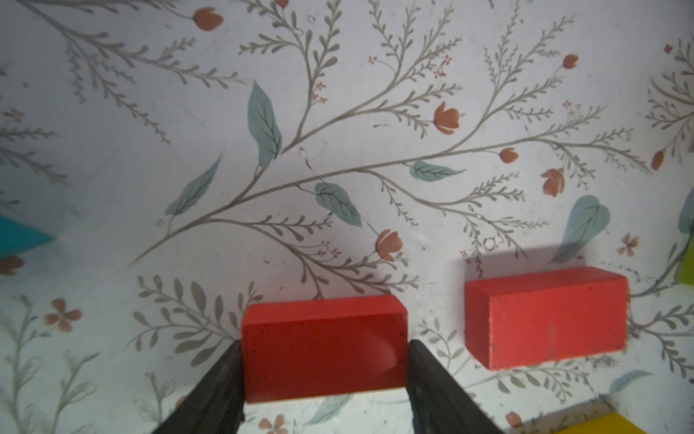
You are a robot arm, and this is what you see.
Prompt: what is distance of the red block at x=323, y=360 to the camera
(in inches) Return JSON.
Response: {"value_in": 3.3}

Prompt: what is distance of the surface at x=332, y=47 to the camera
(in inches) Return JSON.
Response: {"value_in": 3.6}

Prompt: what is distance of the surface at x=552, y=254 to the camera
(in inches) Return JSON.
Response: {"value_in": 4.2}

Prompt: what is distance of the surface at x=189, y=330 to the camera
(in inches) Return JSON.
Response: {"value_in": 3.7}

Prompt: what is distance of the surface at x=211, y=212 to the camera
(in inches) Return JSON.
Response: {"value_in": 3.6}

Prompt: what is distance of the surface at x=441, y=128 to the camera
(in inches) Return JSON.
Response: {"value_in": 3.8}

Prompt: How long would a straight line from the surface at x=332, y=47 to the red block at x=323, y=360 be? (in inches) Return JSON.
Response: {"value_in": 4.2}

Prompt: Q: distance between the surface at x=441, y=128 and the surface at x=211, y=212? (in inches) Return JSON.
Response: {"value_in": 3.7}

